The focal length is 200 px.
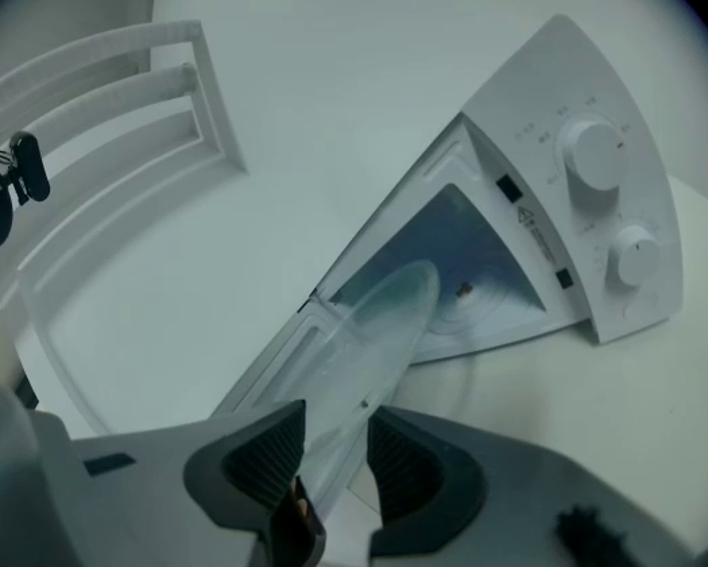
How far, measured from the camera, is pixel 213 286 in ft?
1.69

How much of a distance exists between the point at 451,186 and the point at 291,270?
0.57 metres

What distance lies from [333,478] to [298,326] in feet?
0.85

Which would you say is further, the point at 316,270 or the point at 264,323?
the point at 316,270

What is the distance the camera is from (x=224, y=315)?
49.8 cm

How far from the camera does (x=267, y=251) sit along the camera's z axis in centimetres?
64.5

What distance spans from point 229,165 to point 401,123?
0.73 m

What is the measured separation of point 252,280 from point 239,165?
54.2 cm

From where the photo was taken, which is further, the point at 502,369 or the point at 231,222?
the point at 231,222

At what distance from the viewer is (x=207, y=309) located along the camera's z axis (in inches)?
18.87

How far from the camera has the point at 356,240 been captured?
244 millimetres

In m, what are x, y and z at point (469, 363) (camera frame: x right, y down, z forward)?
(0.181, 0.120, 0.281)

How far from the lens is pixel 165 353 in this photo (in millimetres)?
380

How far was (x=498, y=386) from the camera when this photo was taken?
0.718ft

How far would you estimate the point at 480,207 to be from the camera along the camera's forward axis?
157 millimetres

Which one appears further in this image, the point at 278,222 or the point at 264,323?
the point at 278,222

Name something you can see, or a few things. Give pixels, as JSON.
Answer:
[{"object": "plate", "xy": [370, 343]}]

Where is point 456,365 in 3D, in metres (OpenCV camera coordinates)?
(0.169, 0.130, 0.301)
